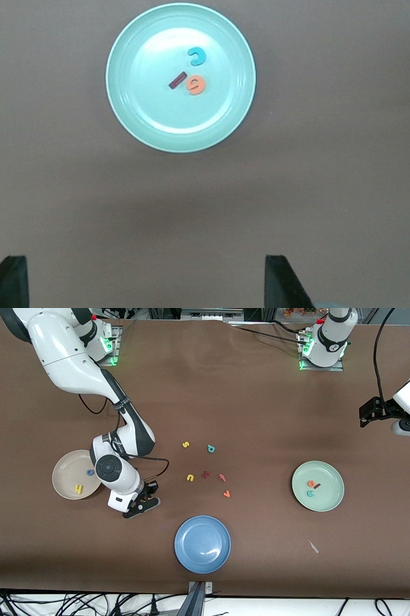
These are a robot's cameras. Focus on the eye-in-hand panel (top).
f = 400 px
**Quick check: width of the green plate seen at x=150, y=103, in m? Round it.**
Roughly 0.20 m

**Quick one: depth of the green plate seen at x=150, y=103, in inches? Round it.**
Roughly 22 in

